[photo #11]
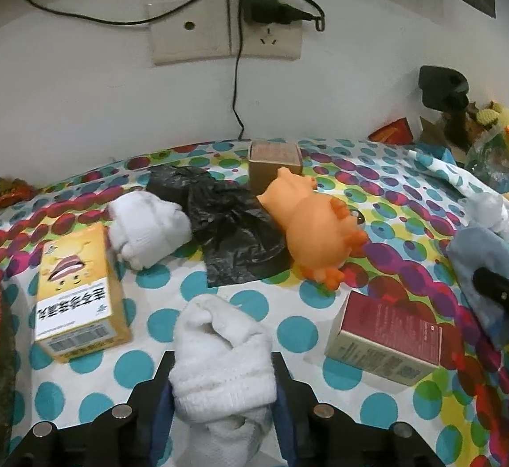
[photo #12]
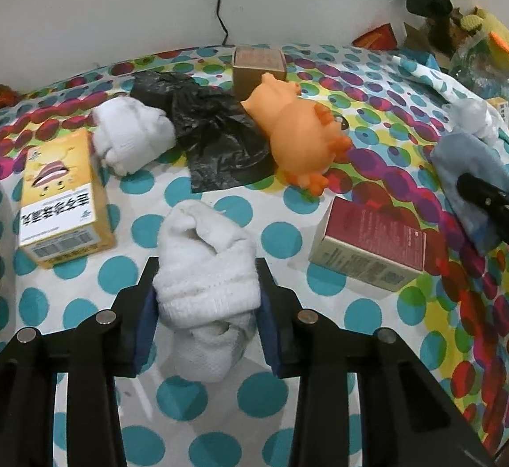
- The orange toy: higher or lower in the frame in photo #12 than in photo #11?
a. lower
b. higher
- b.
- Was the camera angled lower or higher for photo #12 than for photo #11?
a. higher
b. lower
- b.
